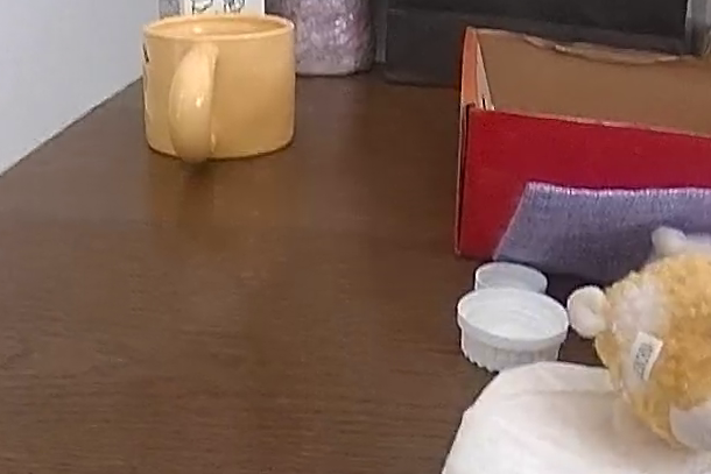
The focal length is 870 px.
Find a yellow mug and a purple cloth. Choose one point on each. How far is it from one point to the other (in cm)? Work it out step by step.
Yellow mug: pixel (215, 83), depth ≈ 46.1 cm
Purple cloth: pixel (609, 224), depth ≈ 31.6 cm
Gap across the image ≈ 19.2 cm
Depth gap = 46.1 − 31.6 = 14.5 cm
Total distance = √(gap across the image² + depth gap²) = √(19.2² + 14.5²) = 24.1 cm
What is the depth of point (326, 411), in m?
0.286
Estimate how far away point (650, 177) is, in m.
0.355
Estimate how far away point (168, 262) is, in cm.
38.5
